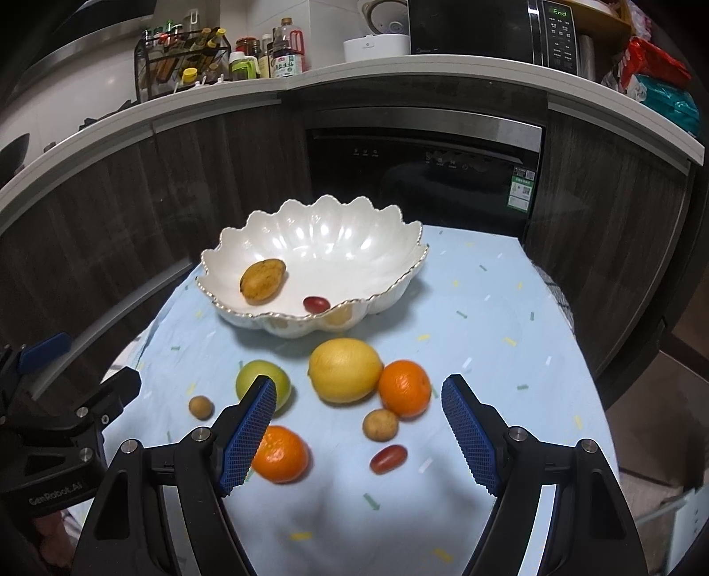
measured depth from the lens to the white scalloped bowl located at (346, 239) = 16.1 in.
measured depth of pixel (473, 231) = 17.6 in.
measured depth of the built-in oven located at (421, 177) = 20.9 in.
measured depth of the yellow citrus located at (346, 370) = 7.9 in.
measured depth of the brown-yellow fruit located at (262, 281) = 11.9 in.
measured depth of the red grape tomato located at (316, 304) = 11.6 in.
